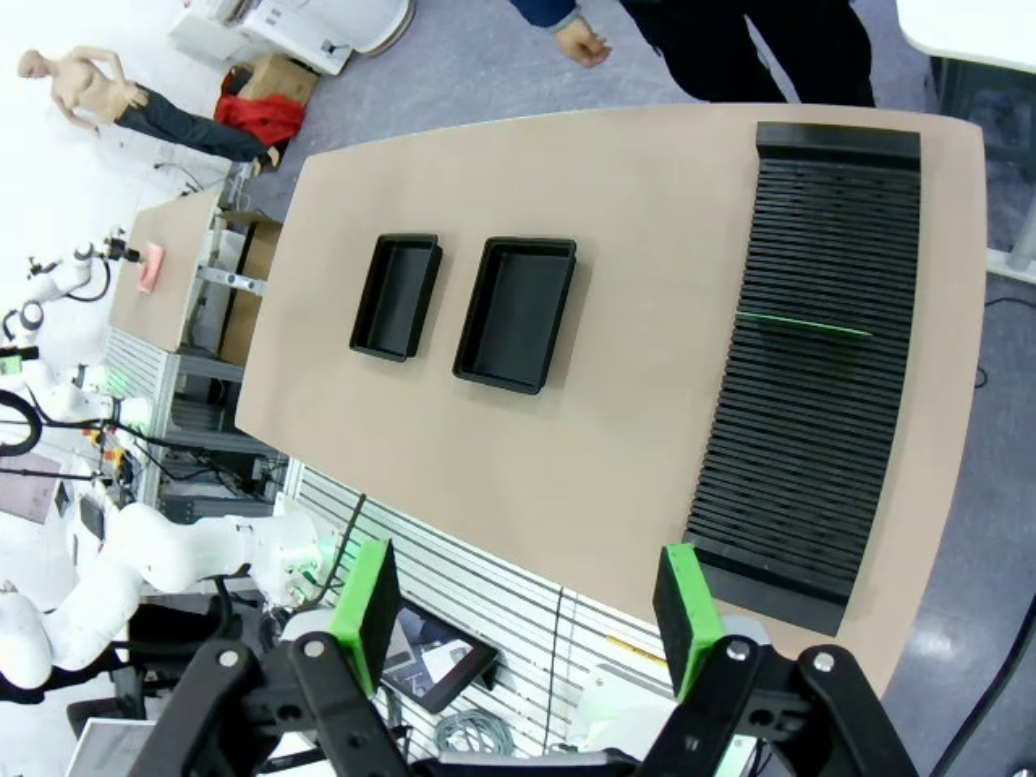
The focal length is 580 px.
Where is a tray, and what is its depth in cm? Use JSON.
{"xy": [405, 266], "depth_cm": 86.9}
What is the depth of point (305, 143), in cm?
278.1
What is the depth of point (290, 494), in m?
1.20
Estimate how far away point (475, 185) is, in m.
0.81
